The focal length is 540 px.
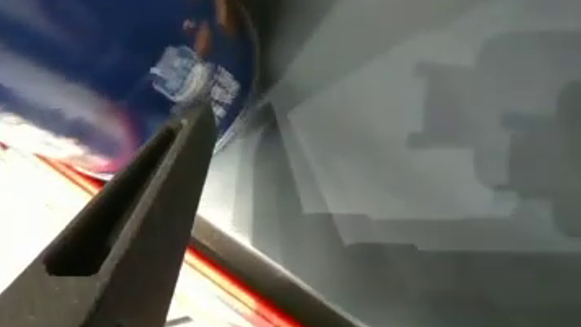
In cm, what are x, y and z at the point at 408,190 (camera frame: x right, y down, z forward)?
(3.3, 0.7, 14.5)

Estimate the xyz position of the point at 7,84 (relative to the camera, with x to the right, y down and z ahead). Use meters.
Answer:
(-0.045, -0.013, 0.094)

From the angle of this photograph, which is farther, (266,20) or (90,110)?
(266,20)

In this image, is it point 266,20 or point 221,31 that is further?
point 266,20

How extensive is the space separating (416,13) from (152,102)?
82 mm

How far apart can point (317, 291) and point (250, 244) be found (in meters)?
0.022

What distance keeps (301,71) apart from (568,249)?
0.090m

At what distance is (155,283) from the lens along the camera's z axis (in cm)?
9.8

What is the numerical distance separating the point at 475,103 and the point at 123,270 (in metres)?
0.104

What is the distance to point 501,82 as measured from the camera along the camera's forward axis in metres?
0.146

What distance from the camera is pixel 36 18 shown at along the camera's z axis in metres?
0.085

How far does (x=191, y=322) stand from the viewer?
0.539 ft

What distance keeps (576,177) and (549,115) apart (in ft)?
0.062

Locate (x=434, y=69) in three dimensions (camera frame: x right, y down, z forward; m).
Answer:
(0.042, -0.027, 0.151)

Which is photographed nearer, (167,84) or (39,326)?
(39,326)

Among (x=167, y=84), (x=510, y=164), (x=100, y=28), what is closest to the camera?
(x=100, y=28)

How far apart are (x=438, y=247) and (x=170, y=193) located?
73 millimetres

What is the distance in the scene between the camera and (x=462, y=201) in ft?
0.463

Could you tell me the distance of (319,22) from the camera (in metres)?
0.162

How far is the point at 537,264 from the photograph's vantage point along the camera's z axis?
0.440 ft

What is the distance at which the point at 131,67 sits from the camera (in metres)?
0.107

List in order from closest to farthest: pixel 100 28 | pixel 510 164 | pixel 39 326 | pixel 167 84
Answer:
pixel 39 326, pixel 100 28, pixel 167 84, pixel 510 164

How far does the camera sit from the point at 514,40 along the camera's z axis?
148 mm
